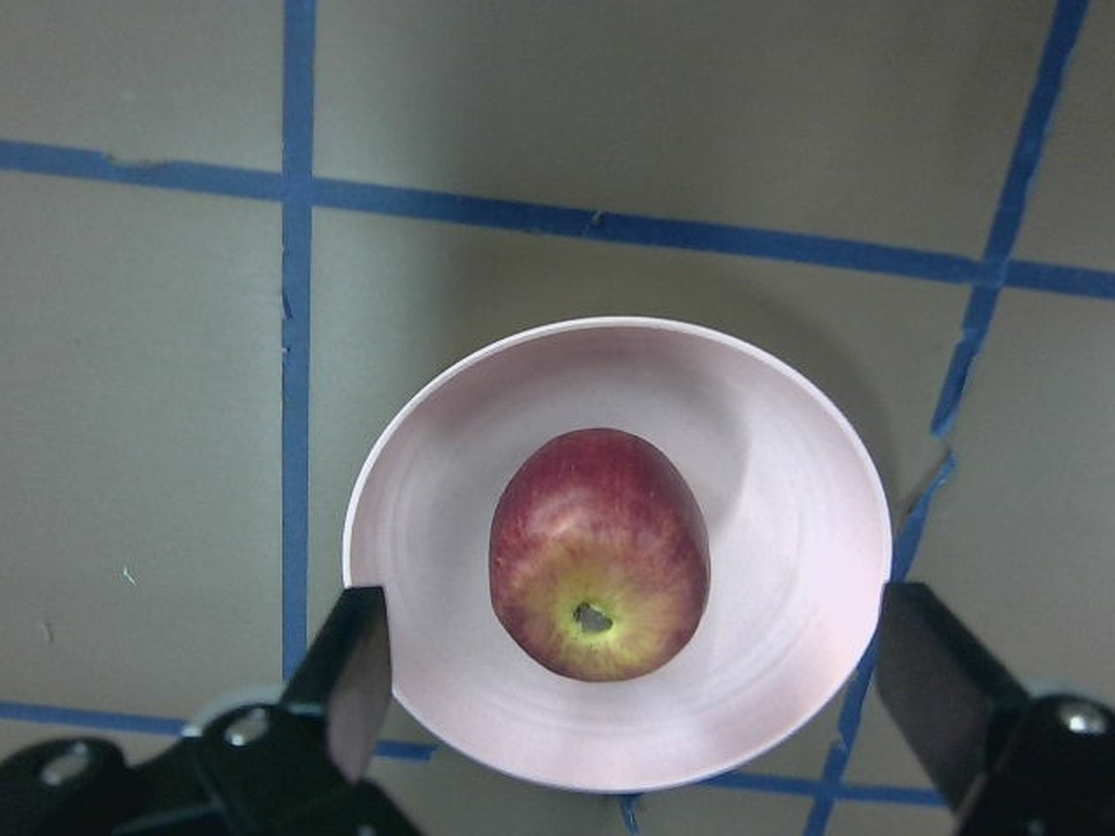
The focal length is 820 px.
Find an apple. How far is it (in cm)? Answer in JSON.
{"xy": [598, 547], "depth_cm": 23.6}
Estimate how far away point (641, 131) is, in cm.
26.3
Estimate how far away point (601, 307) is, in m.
0.284
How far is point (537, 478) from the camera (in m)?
0.256
